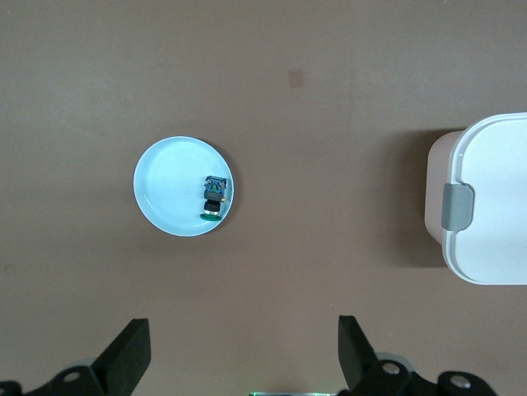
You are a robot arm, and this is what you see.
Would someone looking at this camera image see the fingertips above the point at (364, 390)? yes
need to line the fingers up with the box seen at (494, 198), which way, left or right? right
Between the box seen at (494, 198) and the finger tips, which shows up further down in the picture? the finger tips
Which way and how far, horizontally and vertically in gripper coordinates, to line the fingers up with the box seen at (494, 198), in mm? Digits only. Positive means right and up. (326, 42)
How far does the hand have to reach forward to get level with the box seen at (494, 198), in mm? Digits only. 279
